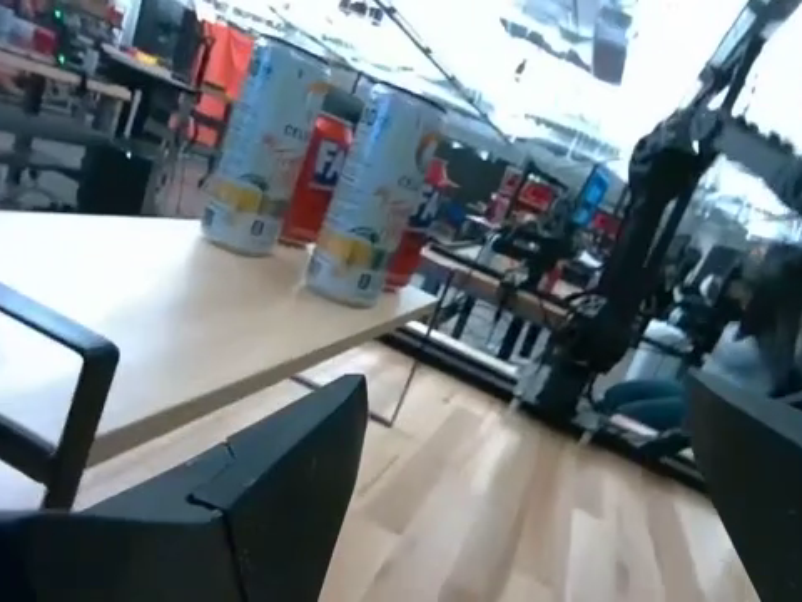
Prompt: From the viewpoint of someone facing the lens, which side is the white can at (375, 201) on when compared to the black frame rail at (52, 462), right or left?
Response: Left.

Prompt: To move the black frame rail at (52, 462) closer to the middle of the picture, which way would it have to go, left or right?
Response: Right.

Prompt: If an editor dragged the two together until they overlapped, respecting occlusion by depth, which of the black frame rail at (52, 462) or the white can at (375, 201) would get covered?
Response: The white can.

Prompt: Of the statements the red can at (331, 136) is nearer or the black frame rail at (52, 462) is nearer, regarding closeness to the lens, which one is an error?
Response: The red can is nearer.

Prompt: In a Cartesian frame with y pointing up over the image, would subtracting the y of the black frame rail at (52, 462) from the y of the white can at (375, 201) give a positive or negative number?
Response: Positive.

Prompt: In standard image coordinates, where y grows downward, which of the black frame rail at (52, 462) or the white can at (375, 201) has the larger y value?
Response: The black frame rail.

